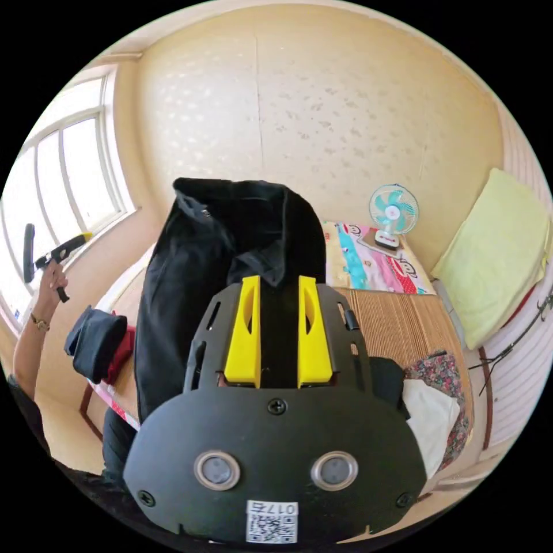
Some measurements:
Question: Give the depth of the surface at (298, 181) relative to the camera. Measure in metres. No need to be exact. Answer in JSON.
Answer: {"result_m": 1.21}

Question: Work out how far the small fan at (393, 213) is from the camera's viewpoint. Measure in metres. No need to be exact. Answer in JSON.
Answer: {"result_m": 0.97}

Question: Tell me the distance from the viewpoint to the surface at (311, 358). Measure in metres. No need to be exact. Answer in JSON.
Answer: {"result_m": 0.07}

